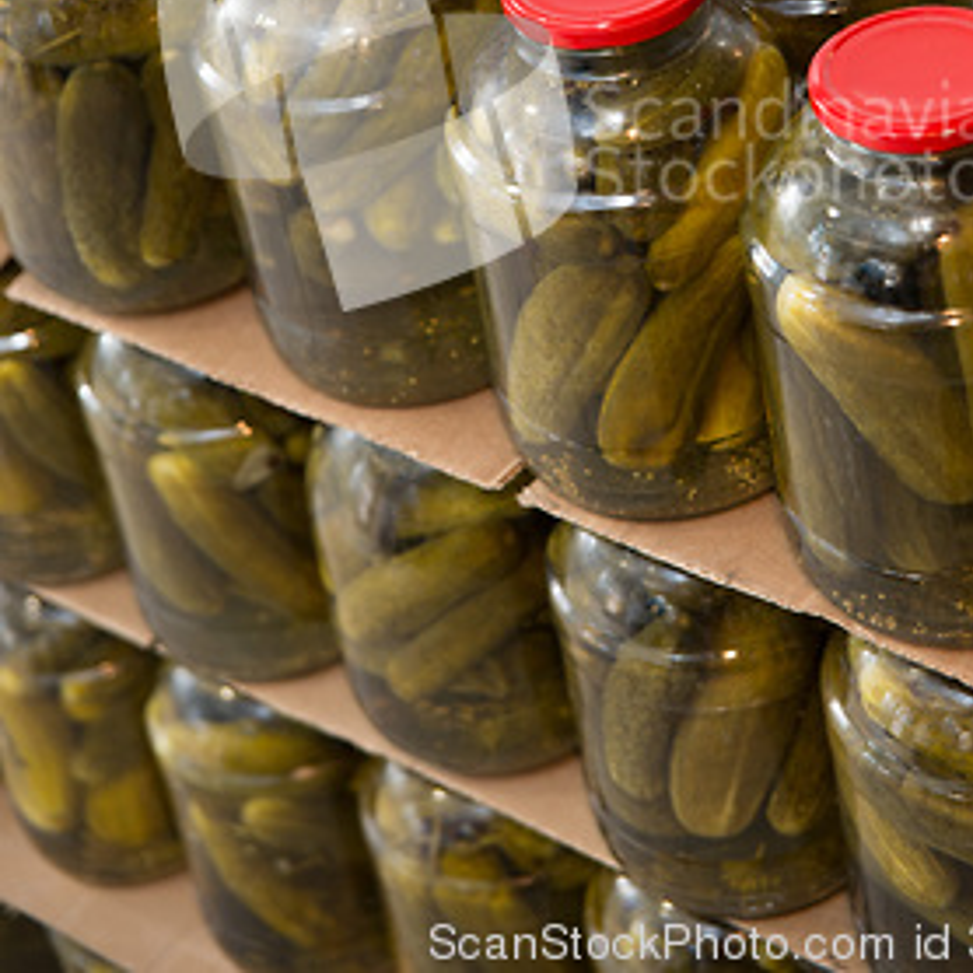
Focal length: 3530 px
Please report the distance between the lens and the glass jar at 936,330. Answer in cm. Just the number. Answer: 133.6
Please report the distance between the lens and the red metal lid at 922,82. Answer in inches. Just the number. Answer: 52.9
